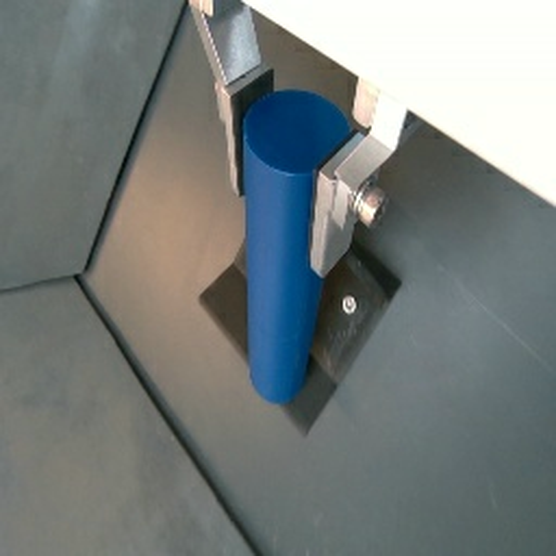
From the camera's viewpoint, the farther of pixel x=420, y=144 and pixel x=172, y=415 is pixel x=172, y=415.
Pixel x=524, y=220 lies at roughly 21.5 centimeters from the camera.
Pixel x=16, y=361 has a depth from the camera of 35.7 centimeters.
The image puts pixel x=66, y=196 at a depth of 35.7 centimeters.
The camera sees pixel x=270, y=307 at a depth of 17.1 centimeters.
